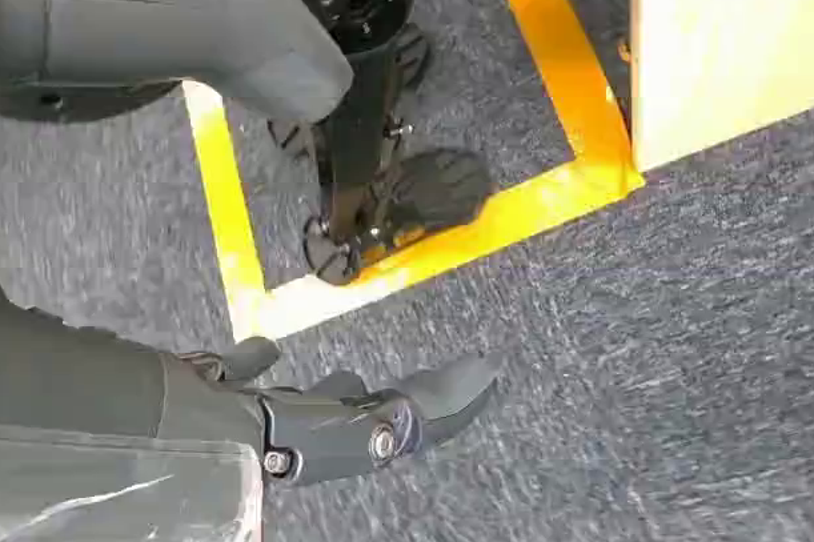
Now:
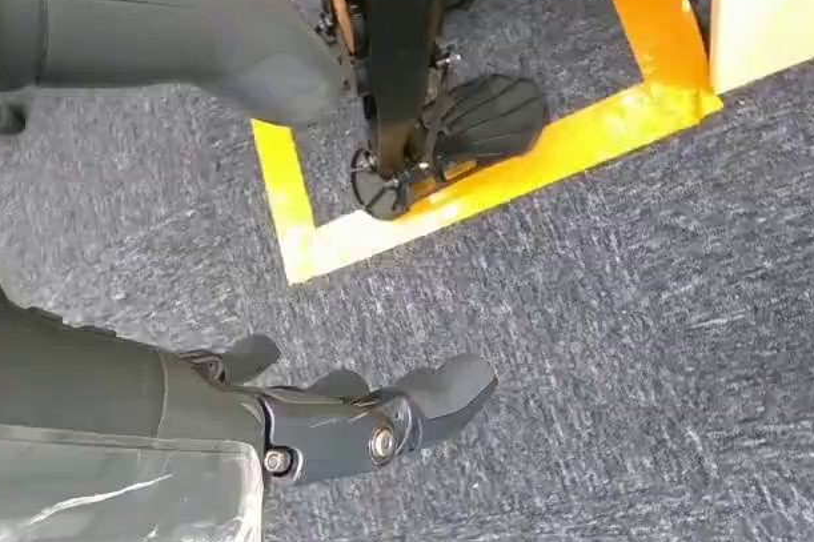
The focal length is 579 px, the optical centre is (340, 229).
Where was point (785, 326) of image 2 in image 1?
[711, 387]
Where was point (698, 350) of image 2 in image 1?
[636, 411]
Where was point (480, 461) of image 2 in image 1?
[430, 531]
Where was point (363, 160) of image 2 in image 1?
[315, 226]
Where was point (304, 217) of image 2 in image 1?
[254, 281]
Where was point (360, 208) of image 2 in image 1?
[311, 273]
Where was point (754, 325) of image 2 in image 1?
[684, 386]
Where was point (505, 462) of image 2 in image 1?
[455, 531]
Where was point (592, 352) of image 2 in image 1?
[536, 415]
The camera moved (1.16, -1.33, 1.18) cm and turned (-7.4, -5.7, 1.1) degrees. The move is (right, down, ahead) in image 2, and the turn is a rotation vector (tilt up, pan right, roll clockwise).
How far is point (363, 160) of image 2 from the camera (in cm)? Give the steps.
Match in image 1: (315, 226)
Lens distortion: small
Without the rotation = (315, 226) rotated by (7.4, 5.7, -1.1) degrees = (372, 151)
Shift in x = 372 − 363 = 9 px, too small to triangulate
Estimated depth ≈ 68.2 cm
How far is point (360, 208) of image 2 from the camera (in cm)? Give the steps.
Match in image 1: (311, 273)
Lens distortion: small
Without the rotation = (311, 273) rotated by (7.4, 5.7, -1.1) degrees = (369, 198)
Shift in y = 198 − 208 = -10 px
Pixels from centre = 198 − 229 = -31 px
Depth = (focal length × move down − pixels from centre × move ahead) / shift = (579 × (-1.33) − (-31) × 1.18) / (-10) = (-770.07 − (-36.58)) / (-10) = -733.49 / (-10) = 73.3 cm
